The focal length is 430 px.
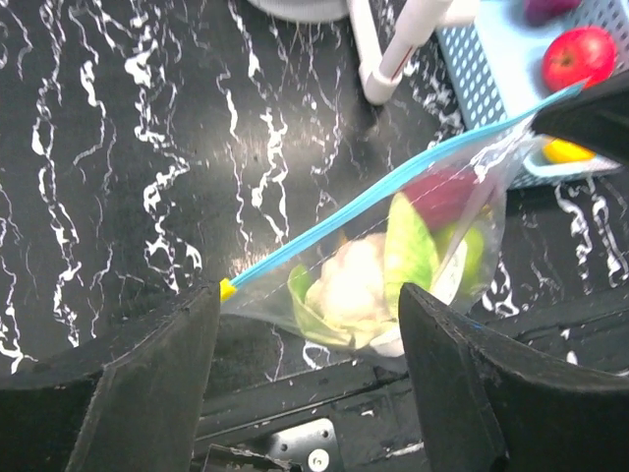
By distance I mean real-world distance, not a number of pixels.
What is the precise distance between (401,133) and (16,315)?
0.44 metres

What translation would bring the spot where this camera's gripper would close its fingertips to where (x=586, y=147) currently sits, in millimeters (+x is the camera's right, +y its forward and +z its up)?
(172, 114, 75)

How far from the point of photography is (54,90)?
0.44m

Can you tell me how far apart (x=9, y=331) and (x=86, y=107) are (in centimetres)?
23.3

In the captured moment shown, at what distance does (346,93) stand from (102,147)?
275 millimetres

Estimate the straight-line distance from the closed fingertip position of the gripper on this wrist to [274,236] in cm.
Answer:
29.6

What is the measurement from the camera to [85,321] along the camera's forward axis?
39.0cm

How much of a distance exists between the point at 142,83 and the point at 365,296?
34.5cm

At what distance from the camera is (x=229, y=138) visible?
46.2 cm

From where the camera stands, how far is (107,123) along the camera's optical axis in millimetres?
442

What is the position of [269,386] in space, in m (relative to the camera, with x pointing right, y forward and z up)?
(-0.043, 0.404, -0.144)

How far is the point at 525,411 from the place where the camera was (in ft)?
0.20

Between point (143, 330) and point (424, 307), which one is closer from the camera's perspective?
point (143, 330)

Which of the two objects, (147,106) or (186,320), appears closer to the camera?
(186,320)

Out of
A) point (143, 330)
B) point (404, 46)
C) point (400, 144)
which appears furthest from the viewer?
point (400, 144)

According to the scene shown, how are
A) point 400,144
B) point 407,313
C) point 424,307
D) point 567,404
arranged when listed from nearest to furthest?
point 567,404, point 424,307, point 407,313, point 400,144

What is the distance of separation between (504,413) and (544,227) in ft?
1.64

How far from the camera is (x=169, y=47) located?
1.567ft

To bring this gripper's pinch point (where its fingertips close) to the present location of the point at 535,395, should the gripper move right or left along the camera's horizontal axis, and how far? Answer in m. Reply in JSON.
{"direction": "right", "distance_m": 0.034}

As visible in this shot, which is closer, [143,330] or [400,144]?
[143,330]

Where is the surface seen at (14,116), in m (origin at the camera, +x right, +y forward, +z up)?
(-0.305, 0.427, 0.121)

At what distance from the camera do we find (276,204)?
0.45 m

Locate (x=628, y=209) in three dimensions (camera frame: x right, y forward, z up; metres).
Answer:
(0.396, 0.531, 0.033)

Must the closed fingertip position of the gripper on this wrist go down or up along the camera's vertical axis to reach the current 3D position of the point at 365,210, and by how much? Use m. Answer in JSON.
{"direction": "up", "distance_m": 0.035}

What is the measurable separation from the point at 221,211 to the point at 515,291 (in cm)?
33.5

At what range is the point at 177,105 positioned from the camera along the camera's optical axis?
0.46 m

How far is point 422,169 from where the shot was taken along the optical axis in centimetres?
26.8
